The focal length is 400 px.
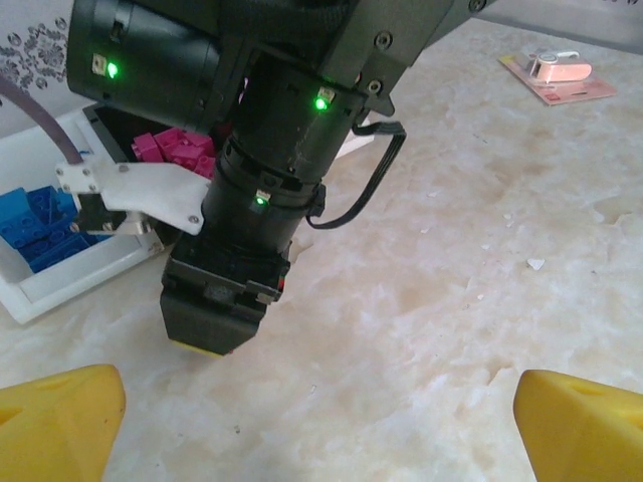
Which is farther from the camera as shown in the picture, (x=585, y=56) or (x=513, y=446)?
(x=585, y=56)

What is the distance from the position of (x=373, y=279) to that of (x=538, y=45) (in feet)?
1.698

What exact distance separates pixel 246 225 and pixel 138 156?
282 mm

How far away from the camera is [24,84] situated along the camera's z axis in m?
0.513

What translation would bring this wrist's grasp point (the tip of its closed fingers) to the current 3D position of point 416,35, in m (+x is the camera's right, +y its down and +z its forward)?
(0.035, -0.108, 0.045)

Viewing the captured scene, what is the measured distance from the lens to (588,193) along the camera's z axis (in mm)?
388

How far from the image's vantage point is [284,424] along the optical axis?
0.264 meters

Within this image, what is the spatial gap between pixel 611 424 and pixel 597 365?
0.865ft

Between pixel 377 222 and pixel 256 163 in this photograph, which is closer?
pixel 256 163

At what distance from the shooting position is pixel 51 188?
0.402m

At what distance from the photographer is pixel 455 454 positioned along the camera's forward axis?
9.67 inches

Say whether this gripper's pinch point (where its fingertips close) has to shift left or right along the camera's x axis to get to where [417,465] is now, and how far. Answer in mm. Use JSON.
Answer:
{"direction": "right", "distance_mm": 63}

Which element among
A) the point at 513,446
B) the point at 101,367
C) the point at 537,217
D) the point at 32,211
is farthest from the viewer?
the point at 537,217

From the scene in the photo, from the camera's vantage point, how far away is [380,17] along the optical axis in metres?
0.134

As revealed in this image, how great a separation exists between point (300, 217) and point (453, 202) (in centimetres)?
22.6

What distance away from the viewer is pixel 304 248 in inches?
14.35

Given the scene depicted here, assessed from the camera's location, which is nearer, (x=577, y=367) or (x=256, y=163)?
(x=256, y=163)

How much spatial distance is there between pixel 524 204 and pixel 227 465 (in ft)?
1.130

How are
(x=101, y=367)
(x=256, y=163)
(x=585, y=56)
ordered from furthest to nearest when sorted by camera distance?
1. (x=585, y=56)
2. (x=256, y=163)
3. (x=101, y=367)

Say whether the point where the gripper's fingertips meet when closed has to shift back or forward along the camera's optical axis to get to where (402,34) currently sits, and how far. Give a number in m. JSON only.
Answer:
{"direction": "forward", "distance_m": 0.045}

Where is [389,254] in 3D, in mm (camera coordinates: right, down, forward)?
(67, 9, 354)

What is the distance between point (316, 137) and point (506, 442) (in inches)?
8.76

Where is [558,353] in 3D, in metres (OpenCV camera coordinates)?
(0.176, 0.079, 0.284)

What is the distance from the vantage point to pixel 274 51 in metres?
0.160

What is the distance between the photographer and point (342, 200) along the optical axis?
1.324 ft

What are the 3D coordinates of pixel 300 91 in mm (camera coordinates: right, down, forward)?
(-6, -65, 168)

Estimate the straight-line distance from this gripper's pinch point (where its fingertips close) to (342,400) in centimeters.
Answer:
19.4
